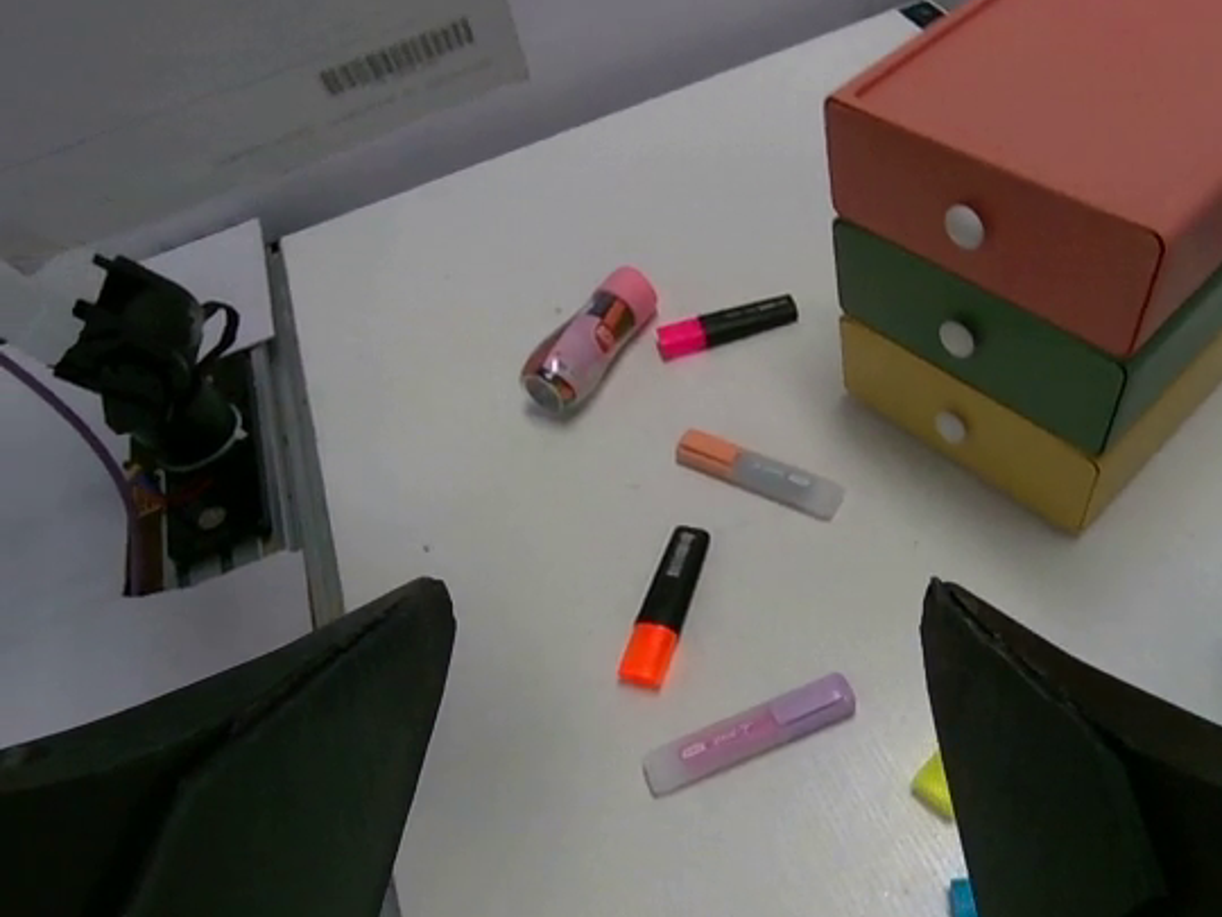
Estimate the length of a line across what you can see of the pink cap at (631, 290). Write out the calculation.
Actual span ~ 4.4 cm
Opposite edges: (612, 272), (655, 312)
Span in the image = sqrt((655 - 612)**2 + (312 - 272)**2) = 59 px
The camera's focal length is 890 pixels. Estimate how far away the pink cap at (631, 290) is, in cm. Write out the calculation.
Distance from the camera = focal length * actual span / span in the image = 890 * 4.4 / 59 = 66.4 cm
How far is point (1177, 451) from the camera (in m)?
0.553
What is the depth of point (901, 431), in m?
0.593
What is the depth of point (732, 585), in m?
0.543
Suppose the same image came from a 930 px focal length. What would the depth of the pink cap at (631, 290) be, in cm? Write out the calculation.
Distance from the camera = focal length * actual span / span in the image = 930 * 4.4 / 59 = 69.4 cm
